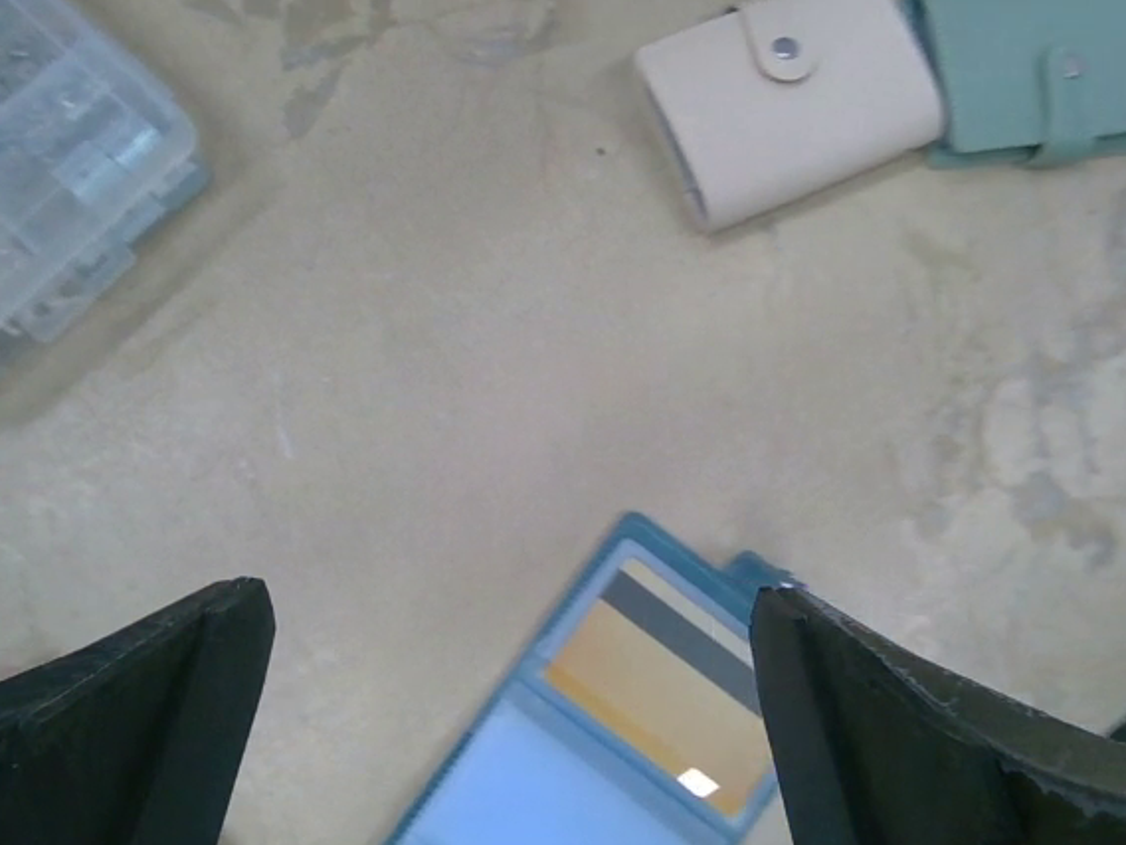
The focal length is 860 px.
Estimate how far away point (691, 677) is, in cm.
30.7
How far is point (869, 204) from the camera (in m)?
0.346
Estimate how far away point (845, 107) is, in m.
0.323
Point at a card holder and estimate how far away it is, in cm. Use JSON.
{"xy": [794, 86], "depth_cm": 32.1}
